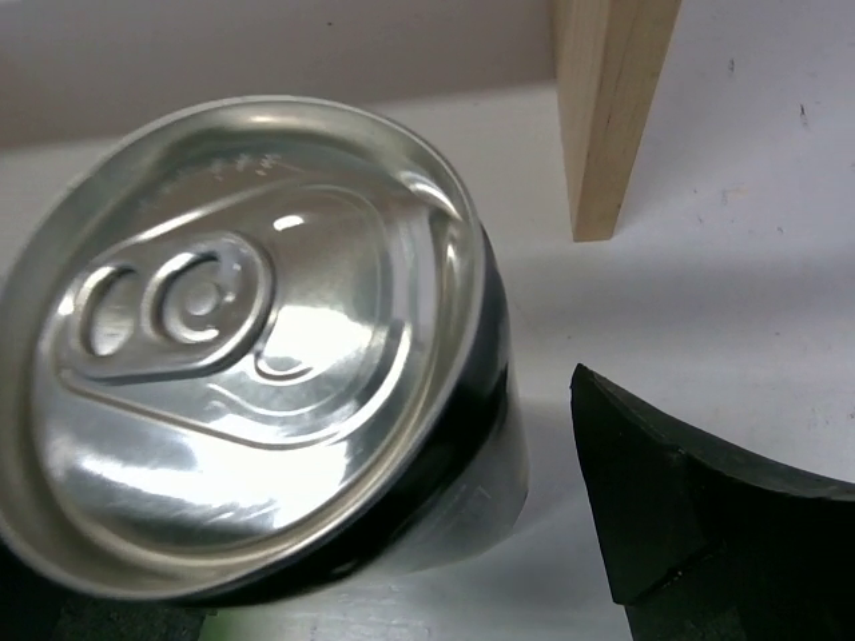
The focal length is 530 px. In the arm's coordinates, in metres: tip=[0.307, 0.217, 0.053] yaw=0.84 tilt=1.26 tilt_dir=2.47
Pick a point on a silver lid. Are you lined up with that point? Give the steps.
Silver lid: pixel (255, 335)
Where the gripper would land if it went straight down: (419, 382)
Offset right in the picture ≈ 0.006 m (measured parallel to the ground, though from here the point appears left of the landing spot)
Offset up in the picture ≈ -0.020 m (measured parallel to the ground, though from here the point appears above the landing spot)
Picture right, in the arm's axes = (cos(yaw), sin(yaw)) = (cos(0.84), sin(0.84)) = (0.667, 0.745)
Picture up, in the arm's axes = (-sin(yaw), cos(yaw)) = (-0.745, 0.667)
Move = offset right × picture right + offset up × picture up = 0.006 × (0.667, 0.745) + (-0.020) × (-0.745, 0.667) = (0.019, -0.009) m
Goal = tip + move = (0.307, 0.217) + (0.019, -0.009) = (0.326, 0.208) m
Length of the move = √(0.019² + (-0.009)²) = 0.021 m
Lined up (within 0.02 m)? 0.021 ≥ 0.02, so no
